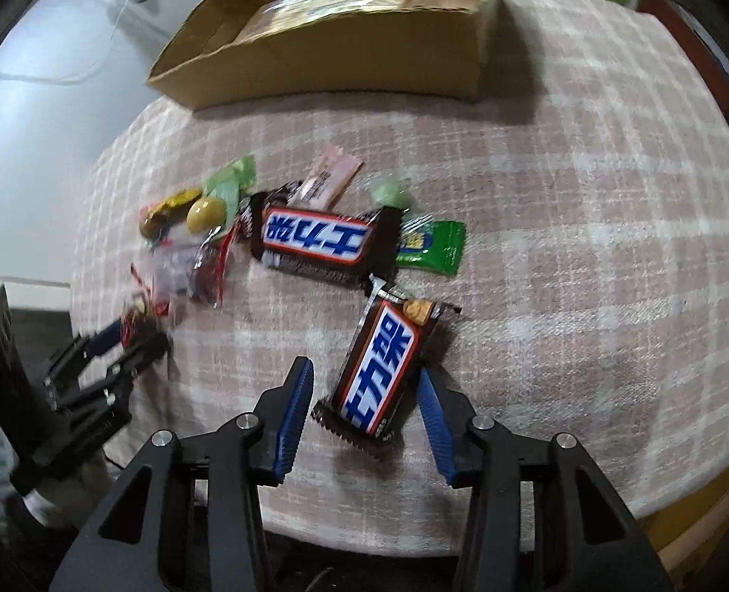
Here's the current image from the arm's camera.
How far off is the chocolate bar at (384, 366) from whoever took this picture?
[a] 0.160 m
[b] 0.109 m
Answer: [b]
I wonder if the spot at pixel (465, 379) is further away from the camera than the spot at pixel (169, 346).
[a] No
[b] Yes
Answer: [a]
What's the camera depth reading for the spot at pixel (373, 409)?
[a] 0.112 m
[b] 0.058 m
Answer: [a]
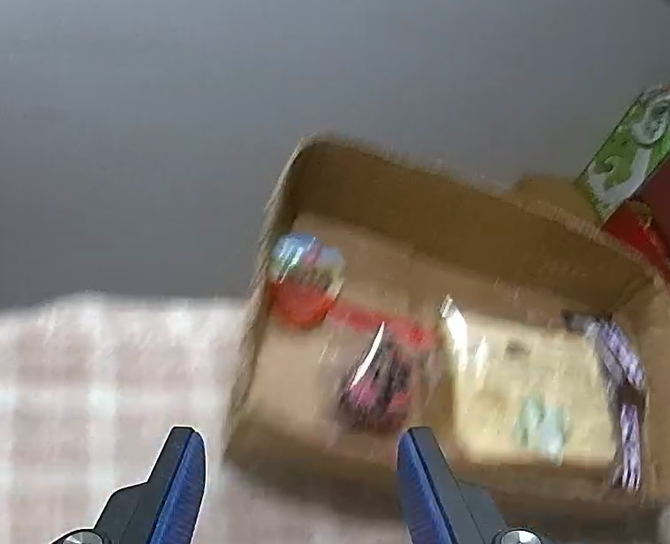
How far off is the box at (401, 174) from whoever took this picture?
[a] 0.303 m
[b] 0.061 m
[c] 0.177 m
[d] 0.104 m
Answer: [a]
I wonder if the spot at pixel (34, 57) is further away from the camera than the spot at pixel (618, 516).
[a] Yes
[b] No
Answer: [a]
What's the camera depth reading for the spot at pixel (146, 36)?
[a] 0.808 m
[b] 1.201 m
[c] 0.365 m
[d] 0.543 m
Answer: [d]
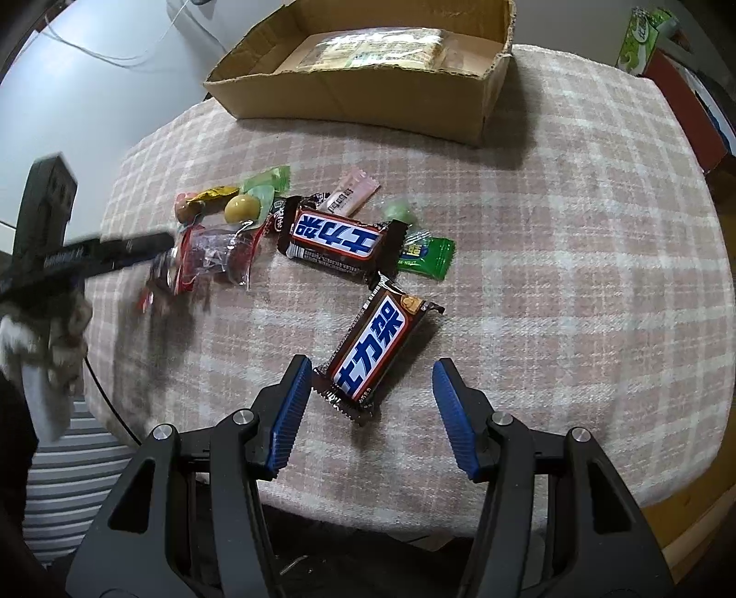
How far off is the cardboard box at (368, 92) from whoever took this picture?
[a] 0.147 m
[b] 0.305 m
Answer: [a]
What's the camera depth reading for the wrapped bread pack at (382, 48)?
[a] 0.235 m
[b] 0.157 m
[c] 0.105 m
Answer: [b]
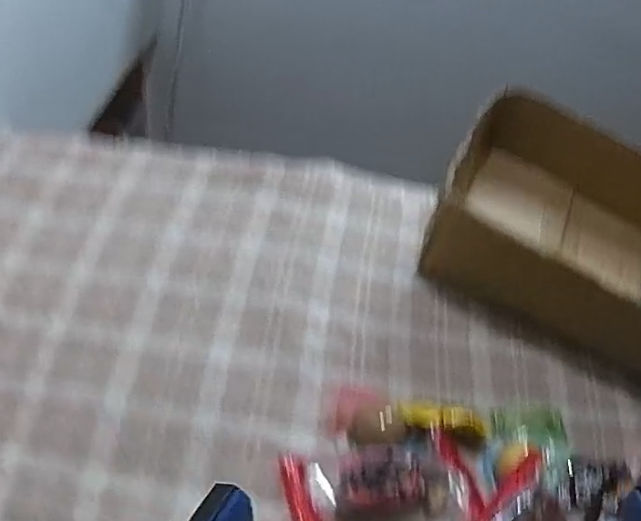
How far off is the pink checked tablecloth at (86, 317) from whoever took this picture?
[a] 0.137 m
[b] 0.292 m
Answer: [b]
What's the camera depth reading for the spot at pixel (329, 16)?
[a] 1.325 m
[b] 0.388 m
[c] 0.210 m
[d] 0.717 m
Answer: [d]
